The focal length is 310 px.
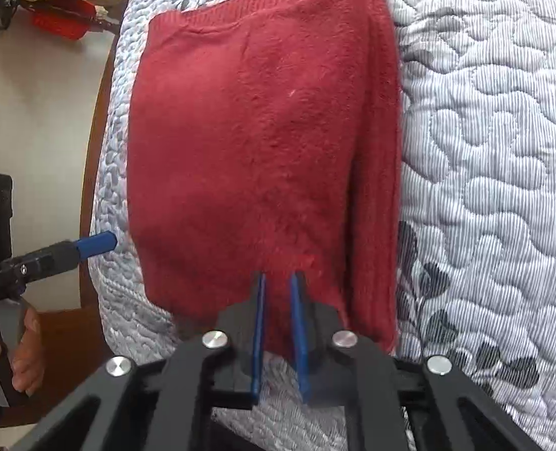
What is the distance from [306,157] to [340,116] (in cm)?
3.2

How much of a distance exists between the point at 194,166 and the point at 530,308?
258 millimetres

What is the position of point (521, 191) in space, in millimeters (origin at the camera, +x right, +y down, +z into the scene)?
(140, -17, 135)

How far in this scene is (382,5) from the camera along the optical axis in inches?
6.49

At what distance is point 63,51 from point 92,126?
632 millimetres

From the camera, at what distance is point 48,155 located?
1.671 meters

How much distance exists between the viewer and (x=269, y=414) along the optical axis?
284 millimetres

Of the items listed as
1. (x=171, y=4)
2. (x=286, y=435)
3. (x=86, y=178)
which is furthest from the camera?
(x=86, y=178)

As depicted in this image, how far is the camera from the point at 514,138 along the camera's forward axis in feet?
0.449

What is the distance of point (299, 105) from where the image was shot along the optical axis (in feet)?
0.585

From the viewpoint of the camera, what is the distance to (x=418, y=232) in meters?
0.178

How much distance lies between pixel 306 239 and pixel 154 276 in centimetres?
18.0

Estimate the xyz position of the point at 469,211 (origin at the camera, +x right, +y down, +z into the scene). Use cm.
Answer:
(11.3, -0.7, 15.6)

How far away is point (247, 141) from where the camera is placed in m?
0.201

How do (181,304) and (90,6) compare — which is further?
(90,6)

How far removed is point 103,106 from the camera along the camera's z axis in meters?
1.957

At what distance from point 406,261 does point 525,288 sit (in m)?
0.081

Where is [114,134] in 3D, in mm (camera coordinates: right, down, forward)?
(-246, -134, 402)

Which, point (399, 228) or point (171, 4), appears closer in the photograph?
point (399, 228)

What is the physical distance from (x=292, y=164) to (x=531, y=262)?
159 millimetres

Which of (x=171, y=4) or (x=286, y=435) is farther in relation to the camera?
(x=171, y=4)

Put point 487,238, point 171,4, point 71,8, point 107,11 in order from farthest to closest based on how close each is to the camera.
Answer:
point 107,11
point 71,8
point 171,4
point 487,238

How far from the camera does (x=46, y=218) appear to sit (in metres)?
1.764
